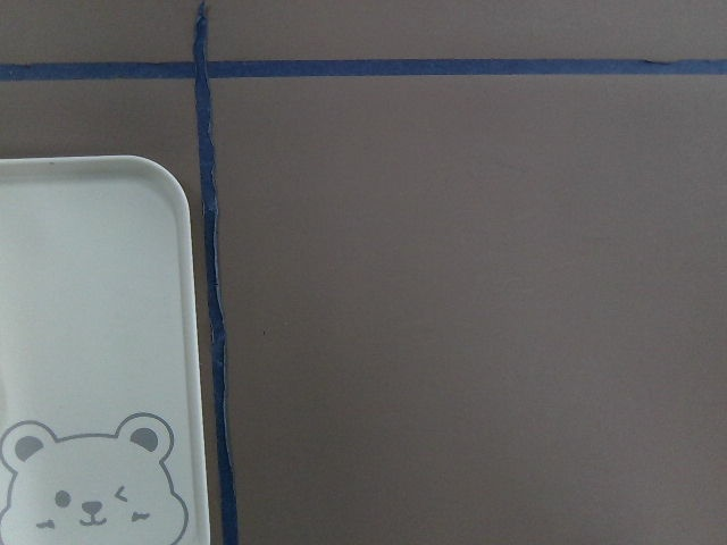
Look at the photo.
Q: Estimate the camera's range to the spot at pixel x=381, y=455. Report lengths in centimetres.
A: 34.9
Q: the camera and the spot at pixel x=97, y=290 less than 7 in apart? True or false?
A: false
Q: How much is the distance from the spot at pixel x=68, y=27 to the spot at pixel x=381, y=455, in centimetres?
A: 32.7
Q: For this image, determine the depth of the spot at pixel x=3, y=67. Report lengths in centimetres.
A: 30.8
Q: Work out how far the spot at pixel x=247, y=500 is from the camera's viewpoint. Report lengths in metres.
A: 0.340
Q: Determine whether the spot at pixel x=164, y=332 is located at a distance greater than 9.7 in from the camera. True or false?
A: true
